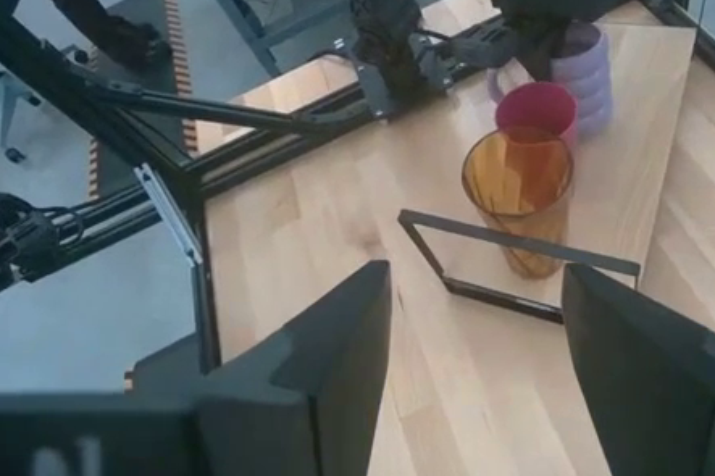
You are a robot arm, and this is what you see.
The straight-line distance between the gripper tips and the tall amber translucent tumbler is 39.2 cm.
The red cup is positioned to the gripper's right.
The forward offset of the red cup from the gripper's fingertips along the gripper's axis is 42.1 cm.
